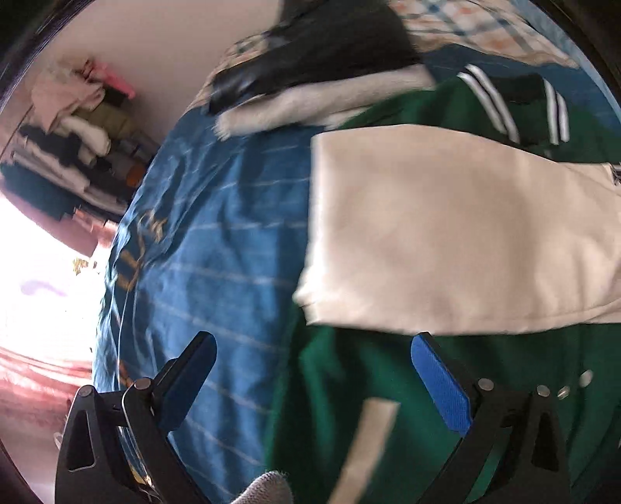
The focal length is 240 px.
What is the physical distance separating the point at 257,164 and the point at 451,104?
283 mm

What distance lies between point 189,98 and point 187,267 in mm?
1300

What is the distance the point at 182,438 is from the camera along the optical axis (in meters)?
0.22

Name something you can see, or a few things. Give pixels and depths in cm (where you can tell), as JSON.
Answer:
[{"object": "black-and-white garment", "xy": [318, 66], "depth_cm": 22.4}, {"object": "checked cloth", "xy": [465, 23]}, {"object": "green varsity jacket", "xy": [372, 391], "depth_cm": 17.1}, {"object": "blue striped bedspread", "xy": [217, 248], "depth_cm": 30.1}, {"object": "bright window", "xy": [43, 294]}]

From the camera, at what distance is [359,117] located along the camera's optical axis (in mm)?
253

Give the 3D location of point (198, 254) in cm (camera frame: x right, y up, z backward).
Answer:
(-16.3, 1.3, -31.4)

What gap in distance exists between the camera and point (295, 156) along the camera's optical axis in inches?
11.91

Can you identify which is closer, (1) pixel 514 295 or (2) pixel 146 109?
(1) pixel 514 295

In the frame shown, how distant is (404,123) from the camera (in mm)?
223

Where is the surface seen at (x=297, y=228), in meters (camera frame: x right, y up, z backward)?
(-0.016, 0.038, -0.261)

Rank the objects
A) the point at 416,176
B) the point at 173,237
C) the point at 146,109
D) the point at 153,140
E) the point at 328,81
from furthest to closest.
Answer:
the point at 153,140 > the point at 146,109 > the point at 173,237 > the point at 328,81 > the point at 416,176

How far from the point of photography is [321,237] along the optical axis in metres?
0.20

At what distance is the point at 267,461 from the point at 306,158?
35.2cm

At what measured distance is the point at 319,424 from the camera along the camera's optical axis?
17.2 cm

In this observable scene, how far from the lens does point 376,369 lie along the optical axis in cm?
17.5

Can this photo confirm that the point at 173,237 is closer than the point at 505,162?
No

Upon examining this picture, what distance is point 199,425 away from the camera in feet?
0.73

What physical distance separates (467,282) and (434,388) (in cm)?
10.5
